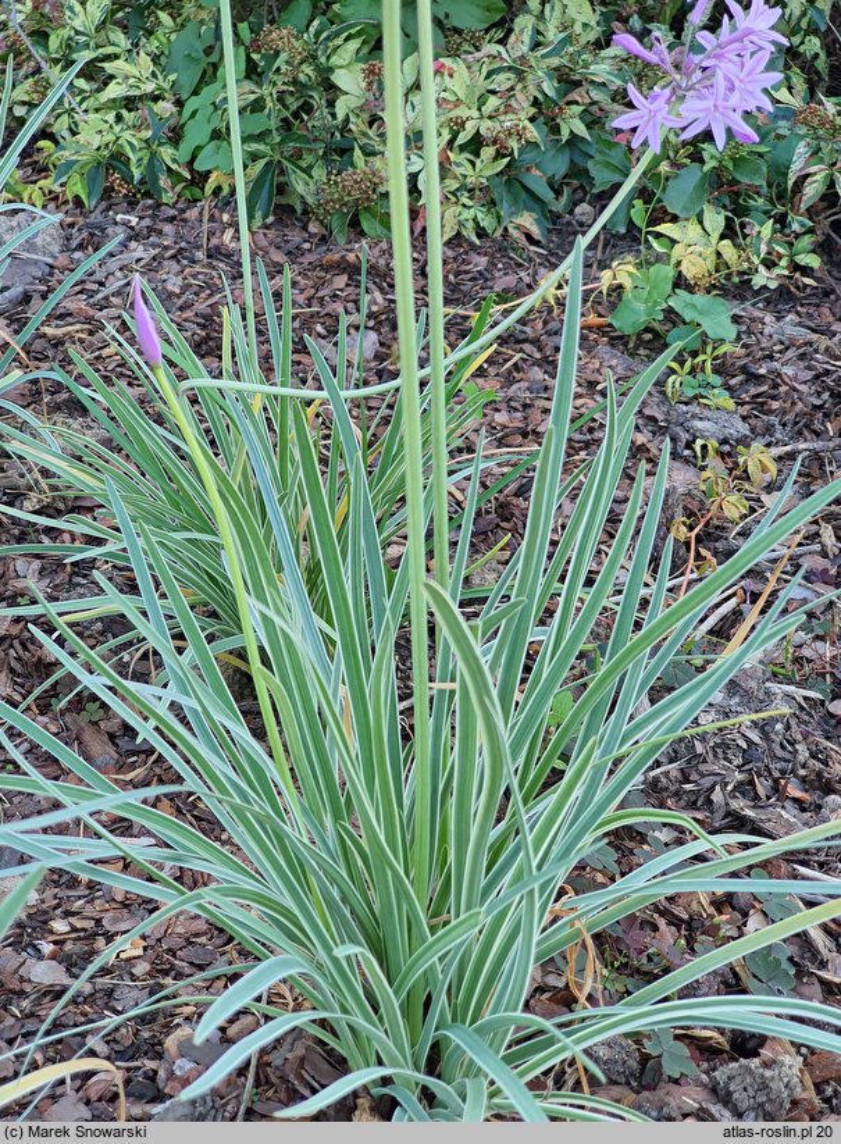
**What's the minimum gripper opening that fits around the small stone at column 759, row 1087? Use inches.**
Looks like 1.6 inches.

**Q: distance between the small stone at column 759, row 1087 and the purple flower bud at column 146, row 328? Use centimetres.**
Roughly 43.7 centimetres in a straight line.

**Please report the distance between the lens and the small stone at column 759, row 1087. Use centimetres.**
Estimated at 71.7 centimetres.

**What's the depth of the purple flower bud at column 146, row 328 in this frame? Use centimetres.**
It's about 58.7 centimetres away.

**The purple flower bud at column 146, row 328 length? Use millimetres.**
36 millimetres or so.

